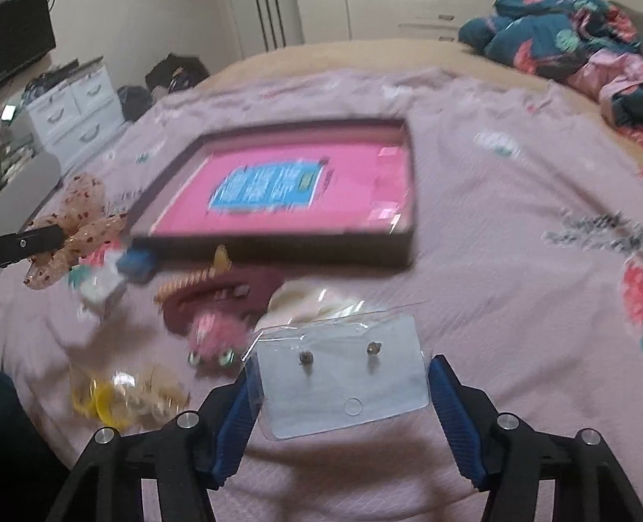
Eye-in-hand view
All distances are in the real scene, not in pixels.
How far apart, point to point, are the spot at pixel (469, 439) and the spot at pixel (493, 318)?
14.0 cm.
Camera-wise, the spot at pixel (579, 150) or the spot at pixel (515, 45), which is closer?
The spot at pixel (579, 150).
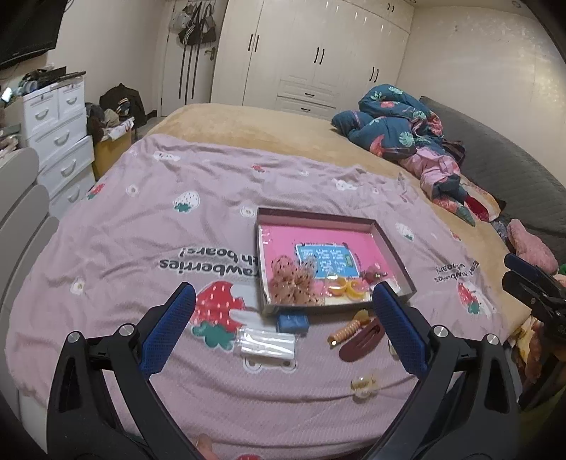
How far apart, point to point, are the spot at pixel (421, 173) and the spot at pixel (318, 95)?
193.7 cm.
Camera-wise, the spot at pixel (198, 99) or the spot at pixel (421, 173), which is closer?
The spot at pixel (421, 173).
